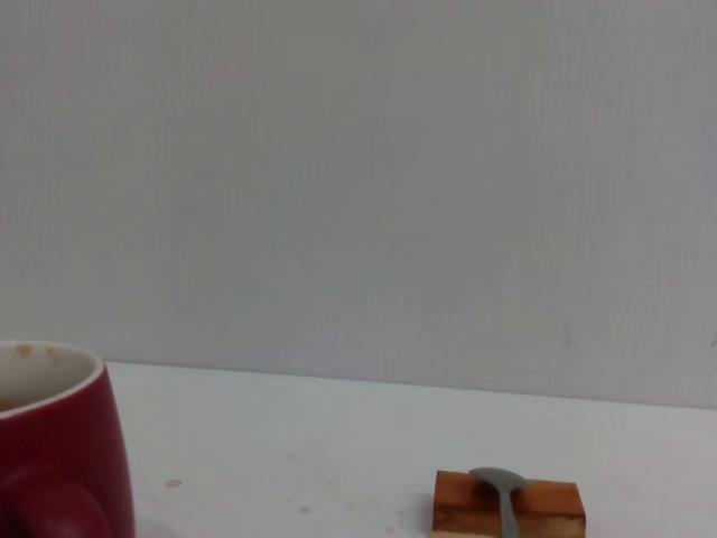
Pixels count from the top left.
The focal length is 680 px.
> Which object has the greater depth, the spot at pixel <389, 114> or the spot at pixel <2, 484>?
the spot at pixel <389, 114>
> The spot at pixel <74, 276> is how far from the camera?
47.8 cm
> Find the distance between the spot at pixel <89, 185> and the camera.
45.6 cm
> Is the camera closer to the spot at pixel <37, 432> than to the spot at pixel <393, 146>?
yes
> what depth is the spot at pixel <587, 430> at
39.2 cm
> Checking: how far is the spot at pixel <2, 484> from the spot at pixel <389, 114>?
29.6 cm
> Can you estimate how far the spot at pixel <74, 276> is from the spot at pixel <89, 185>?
6.7 cm
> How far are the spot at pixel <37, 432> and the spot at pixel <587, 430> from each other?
30.3 cm
